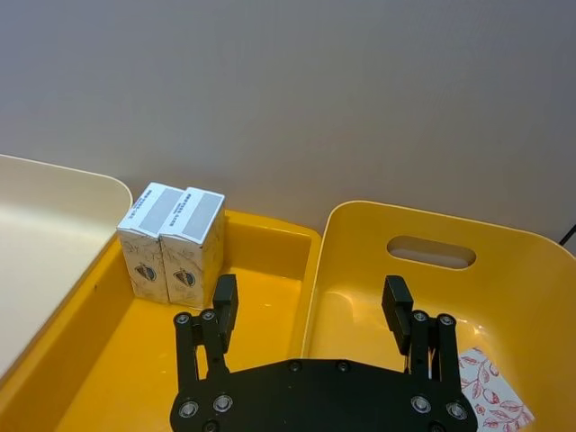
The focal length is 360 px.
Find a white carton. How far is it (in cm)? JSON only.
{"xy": [139, 229], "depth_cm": 27.7}
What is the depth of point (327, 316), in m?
0.352
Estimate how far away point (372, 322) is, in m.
0.352
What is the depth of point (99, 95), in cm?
29.7
